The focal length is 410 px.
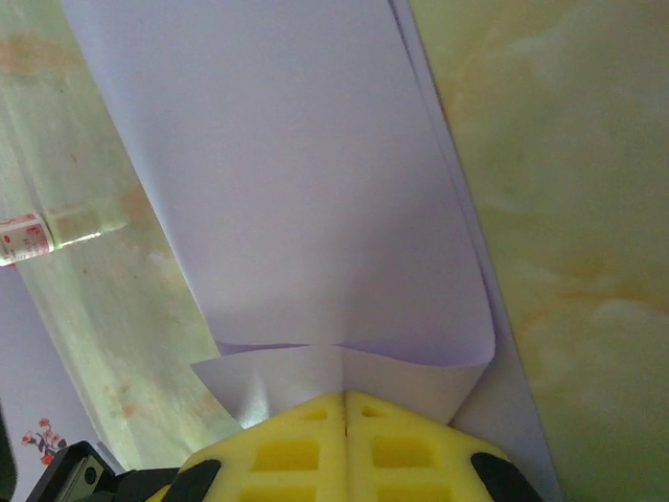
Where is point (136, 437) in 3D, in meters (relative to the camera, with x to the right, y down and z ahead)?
(-0.168, 0.156, 0.338)

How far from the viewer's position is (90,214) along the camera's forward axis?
0.634 feet

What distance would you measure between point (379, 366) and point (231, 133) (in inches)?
2.25

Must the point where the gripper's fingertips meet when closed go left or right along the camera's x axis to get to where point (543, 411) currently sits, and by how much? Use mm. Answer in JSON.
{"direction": "right", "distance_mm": 29}

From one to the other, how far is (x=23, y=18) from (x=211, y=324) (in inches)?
5.73

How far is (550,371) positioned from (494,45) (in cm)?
4.4

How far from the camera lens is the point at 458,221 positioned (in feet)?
0.193

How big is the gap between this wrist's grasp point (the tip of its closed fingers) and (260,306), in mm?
33

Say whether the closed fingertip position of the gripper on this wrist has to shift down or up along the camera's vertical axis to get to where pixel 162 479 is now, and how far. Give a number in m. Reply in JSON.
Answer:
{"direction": "down", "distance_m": 0.036}

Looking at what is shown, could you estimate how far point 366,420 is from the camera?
0.247 feet

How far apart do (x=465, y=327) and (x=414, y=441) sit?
0.92 inches

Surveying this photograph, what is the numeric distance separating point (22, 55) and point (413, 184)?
0.207 metres

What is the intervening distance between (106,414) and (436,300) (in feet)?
1.543

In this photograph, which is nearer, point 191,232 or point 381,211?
point 381,211

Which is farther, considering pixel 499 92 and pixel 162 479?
pixel 162 479

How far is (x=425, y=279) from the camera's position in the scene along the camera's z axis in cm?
6.6

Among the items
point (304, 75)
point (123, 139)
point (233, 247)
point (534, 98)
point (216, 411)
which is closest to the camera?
point (534, 98)

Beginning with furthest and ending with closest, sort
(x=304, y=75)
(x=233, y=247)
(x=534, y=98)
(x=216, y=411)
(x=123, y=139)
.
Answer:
(x=216, y=411) > (x=123, y=139) > (x=233, y=247) > (x=304, y=75) > (x=534, y=98)

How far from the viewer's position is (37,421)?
1.958 ft

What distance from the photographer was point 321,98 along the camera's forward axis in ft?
0.219

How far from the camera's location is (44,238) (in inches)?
10.91

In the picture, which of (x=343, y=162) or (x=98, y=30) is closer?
(x=343, y=162)

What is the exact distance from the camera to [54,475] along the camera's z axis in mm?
142

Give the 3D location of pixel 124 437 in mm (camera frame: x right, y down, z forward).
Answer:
(-205, 180, 390)

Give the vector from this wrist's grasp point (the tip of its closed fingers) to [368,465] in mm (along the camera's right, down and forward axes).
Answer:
(3, -4, -31)

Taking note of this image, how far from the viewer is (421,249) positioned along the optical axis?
6.5cm

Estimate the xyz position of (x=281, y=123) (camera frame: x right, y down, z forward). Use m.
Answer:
(-0.010, -0.023, 0.075)
